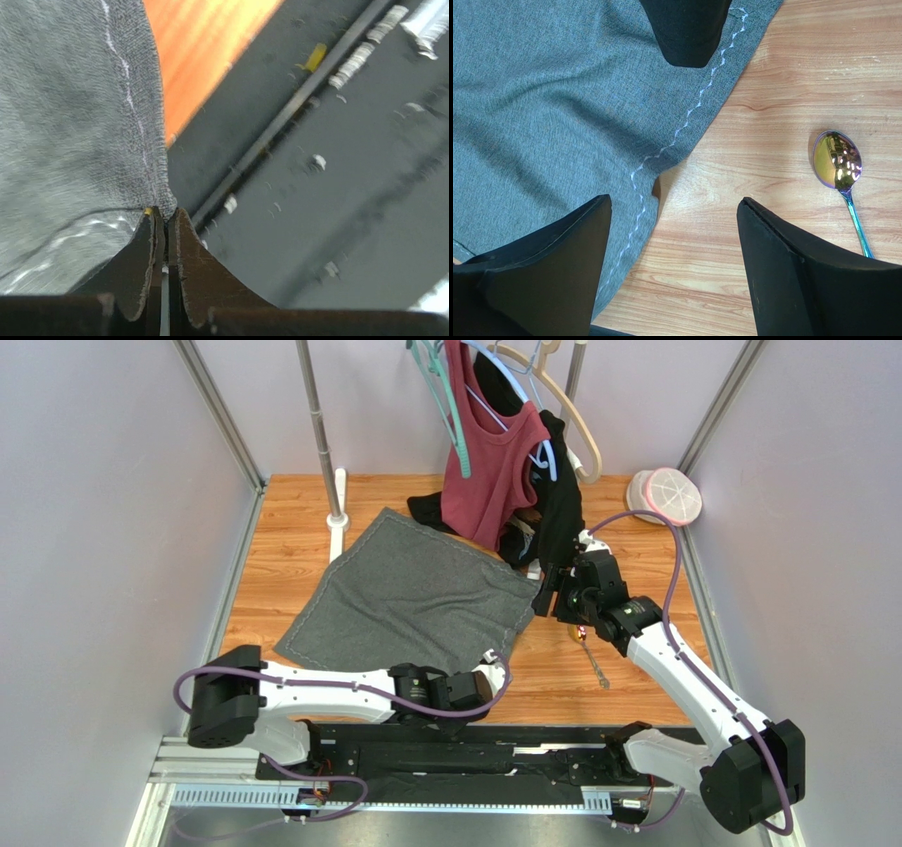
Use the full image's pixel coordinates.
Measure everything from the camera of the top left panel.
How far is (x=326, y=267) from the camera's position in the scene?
22.2cm

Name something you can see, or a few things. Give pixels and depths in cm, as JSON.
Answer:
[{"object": "black rail", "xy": [352, 142], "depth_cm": 20.0}]

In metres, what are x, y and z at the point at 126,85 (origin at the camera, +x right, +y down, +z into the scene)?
(-0.042, -0.035, 0.173)

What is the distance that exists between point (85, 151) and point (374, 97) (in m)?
0.130

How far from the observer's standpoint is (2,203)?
7.30 inches

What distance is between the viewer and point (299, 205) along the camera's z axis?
0.209 meters

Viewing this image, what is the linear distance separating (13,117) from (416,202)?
0.192 metres

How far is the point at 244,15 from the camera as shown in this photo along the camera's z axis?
0.174 metres

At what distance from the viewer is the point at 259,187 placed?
0.668 feet

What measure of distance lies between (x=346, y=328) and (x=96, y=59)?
160 millimetres

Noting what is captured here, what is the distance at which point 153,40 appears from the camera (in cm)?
16.8

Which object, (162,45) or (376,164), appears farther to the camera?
(376,164)

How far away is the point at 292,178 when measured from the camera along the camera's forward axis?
20.4cm

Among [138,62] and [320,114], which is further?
[320,114]

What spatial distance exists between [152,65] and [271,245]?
10.7 centimetres

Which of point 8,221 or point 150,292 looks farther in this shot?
point 8,221

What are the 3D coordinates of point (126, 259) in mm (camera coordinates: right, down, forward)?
(-22, 21, 93)

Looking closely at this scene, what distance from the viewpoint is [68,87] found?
17.2cm
